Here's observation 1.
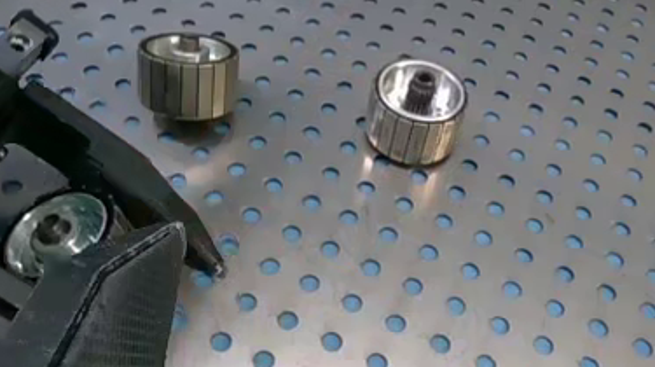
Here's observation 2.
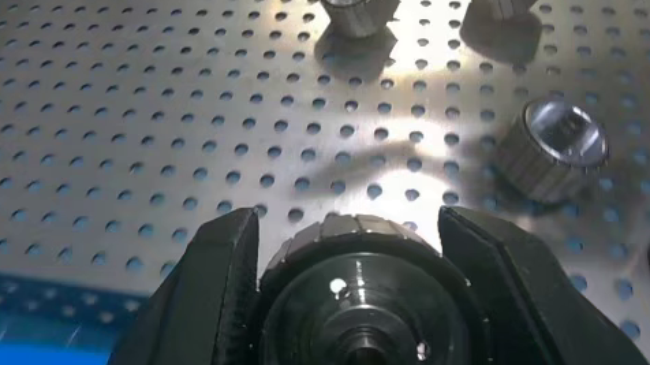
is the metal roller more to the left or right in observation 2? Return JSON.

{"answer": "right"}

